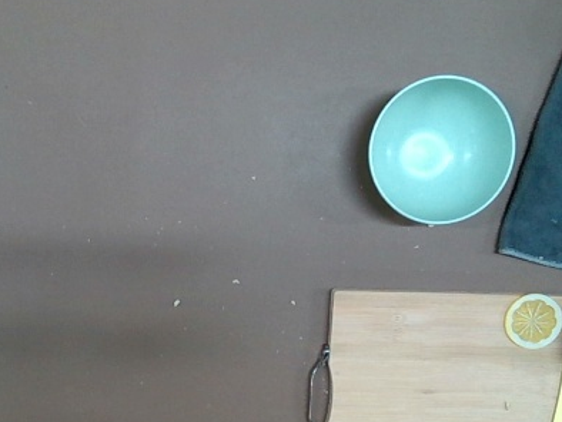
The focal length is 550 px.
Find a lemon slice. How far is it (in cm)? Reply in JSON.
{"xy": [535, 314], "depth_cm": 56.4}
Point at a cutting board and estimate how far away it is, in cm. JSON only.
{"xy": [442, 407], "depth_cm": 58.6}
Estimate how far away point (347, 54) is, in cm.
54.2
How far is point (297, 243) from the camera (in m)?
0.57
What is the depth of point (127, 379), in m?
0.60
